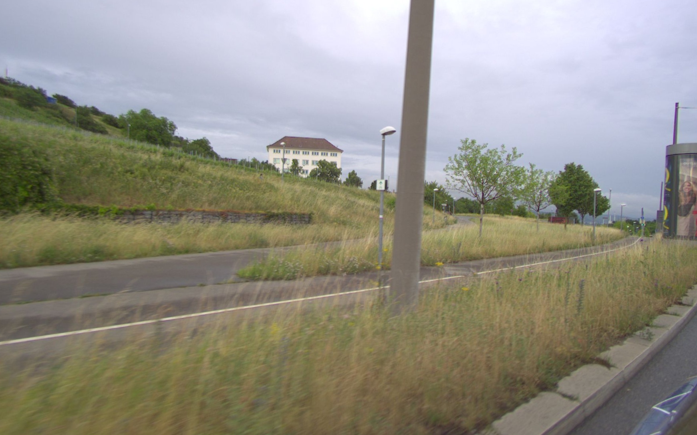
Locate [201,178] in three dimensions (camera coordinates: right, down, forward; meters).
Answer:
(-8.72, -2.24, 23.46)

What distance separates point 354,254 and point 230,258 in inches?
152

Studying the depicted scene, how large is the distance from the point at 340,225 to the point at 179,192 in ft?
30.8

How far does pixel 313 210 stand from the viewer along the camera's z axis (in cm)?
2318

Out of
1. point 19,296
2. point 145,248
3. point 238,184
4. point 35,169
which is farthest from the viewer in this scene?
point 238,184

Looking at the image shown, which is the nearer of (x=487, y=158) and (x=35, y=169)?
(x=35, y=169)

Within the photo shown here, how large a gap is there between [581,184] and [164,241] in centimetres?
4005

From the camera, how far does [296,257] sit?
10288 mm

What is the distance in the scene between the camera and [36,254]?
9.71m

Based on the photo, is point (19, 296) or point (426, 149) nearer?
point (426, 149)

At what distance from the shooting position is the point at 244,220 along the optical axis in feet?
66.7

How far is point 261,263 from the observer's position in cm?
949

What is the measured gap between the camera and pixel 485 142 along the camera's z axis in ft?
66.9

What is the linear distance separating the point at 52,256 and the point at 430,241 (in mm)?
12415

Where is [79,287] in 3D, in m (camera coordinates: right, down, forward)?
(-5.13, 1.29, 7.55)

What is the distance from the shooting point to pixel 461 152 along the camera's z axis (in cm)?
2208

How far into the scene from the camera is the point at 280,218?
2172 cm

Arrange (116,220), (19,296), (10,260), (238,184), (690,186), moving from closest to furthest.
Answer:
(19,296)
(10,260)
(116,220)
(690,186)
(238,184)

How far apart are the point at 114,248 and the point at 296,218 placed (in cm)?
1168

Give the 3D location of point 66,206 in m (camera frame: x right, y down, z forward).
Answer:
(-10.91, -0.40, 15.28)

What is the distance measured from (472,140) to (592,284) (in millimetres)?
14470

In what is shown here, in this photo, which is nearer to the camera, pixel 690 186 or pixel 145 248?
pixel 145 248

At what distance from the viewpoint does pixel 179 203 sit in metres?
19.8
